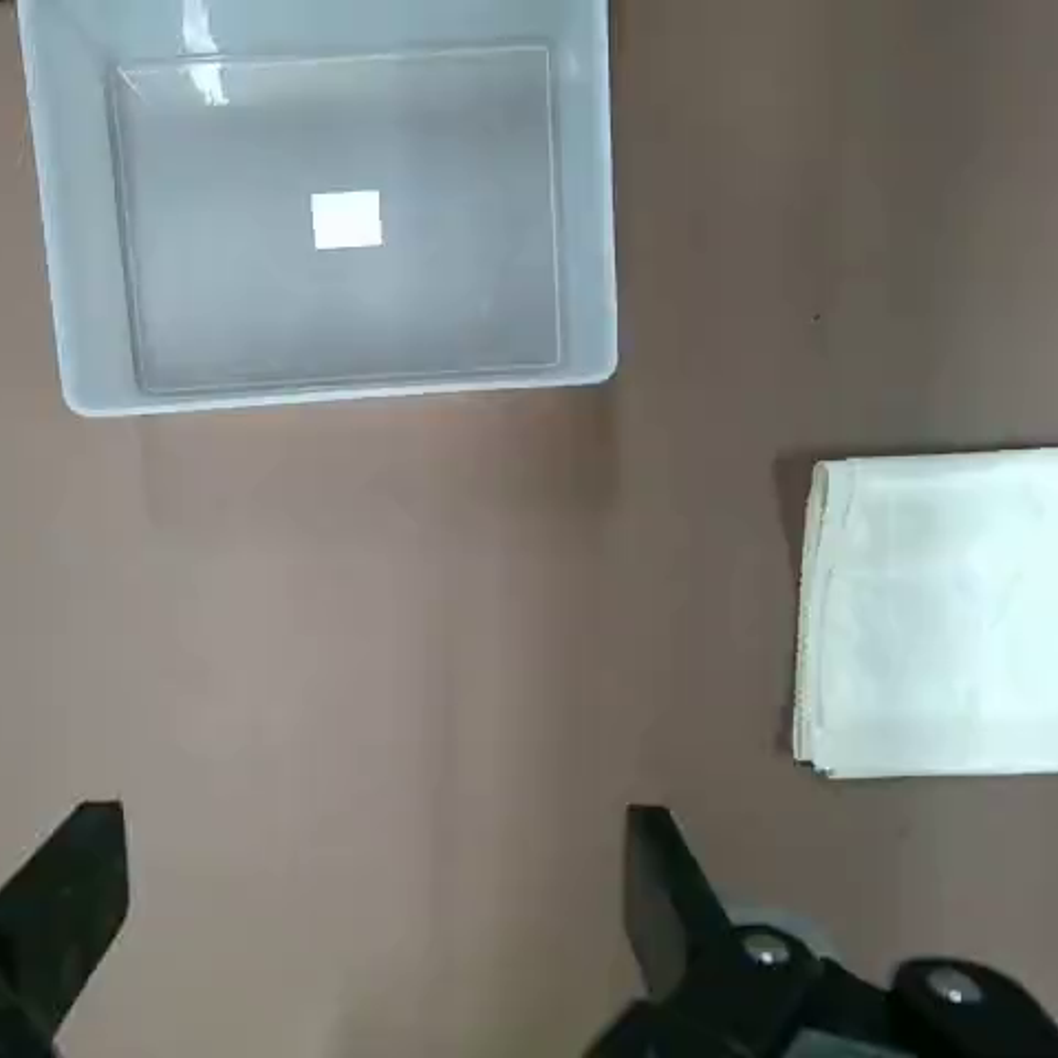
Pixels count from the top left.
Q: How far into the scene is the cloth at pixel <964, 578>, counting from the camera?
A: Roughly 60.9 cm from the viewpoint.
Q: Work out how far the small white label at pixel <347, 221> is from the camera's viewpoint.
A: Its depth is about 57.8 cm.
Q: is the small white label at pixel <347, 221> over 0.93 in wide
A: Yes.
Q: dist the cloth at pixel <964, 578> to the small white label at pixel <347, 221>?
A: 50.4 cm
